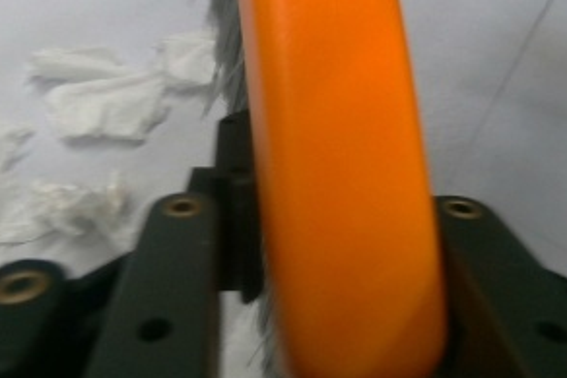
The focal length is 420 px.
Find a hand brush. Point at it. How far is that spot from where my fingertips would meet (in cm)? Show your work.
Where the fingertips would meet: pixel (288, 168), depth ≈ 10.8 cm
Hand brush: pixel (311, 47), depth ≈ 7.5 cm
Ahead = object depth - fingertip depth = 7.5 - 10.8 = -3.3 cm
Right of the fingertips ≈ 0.3 cm
Down from the fingertips ≈ -2.0 cm
Distance = √(ahead² + right² + down²) = √((-3.3)² + 0.3² + (-2.0)²) = 3.9 cm
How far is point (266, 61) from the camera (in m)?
0.076
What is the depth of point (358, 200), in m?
0.070
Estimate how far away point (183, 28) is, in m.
0.246
